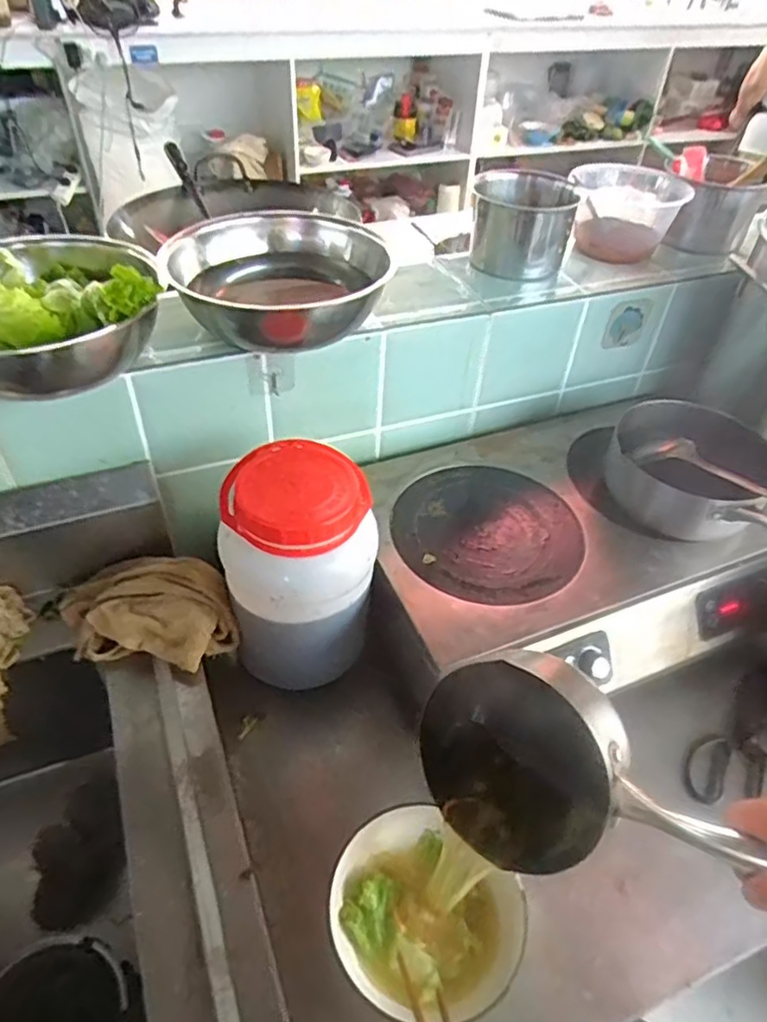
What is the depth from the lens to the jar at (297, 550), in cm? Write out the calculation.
Edge pixels: (297, 439), (297, 691)
Physical size across the view ≈ 28.9 cm
Apparent size = 691 - 439 = 252 px
Focal length ≈ 650 px
Distance = focal length * physical size / apparent size = 650 * 28.9 / 252 = 74.5 cm
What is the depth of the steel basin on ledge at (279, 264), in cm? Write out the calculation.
Edge pixels: (158, 268), (395, 268)
Physical size across the view ≈ 27.4 cm
Apparent size = 395 - 158 = 237 px
Distance = focal length * physical size / apparent size = 650 * 27.4 / 237 = 75.1 cm
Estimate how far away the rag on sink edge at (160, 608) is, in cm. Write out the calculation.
Edge pixels: (59, 614), (234, 614)
Physical size across the view ≈ 19.9 cm
Apparent size = 234 - 59 = 175 px
Distance = focal length * physical size / apparent size = 650 * 19.9 / 175 = 73.9 cm
